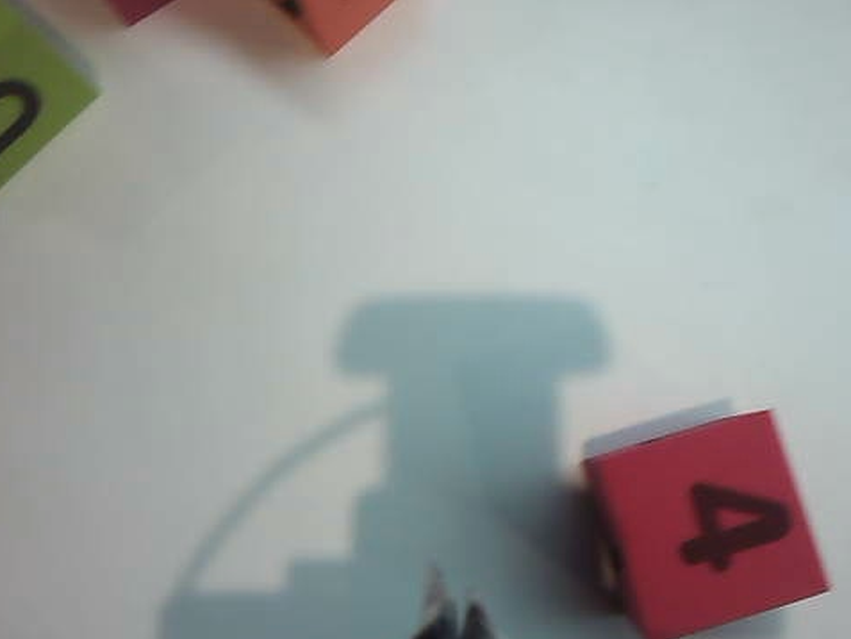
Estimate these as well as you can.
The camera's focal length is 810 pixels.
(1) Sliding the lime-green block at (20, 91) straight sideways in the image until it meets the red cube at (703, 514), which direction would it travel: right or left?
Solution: right
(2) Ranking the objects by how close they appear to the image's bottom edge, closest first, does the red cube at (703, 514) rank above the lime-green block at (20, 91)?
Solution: yes
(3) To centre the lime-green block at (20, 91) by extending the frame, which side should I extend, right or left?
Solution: left
